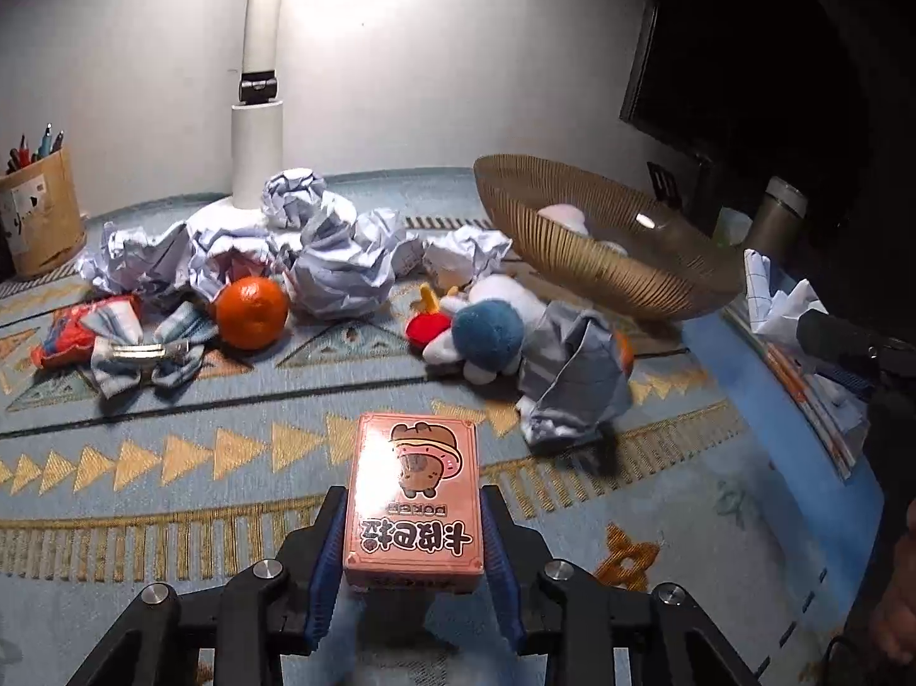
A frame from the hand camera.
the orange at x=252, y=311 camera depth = 19 centimetres
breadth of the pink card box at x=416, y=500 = 4 centimetres
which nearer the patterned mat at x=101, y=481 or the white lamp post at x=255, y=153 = The patterned mat
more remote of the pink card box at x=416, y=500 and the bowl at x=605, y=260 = The bowl
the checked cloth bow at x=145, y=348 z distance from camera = 17 centimetres
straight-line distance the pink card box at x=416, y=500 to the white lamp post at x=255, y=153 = 32 centimetres
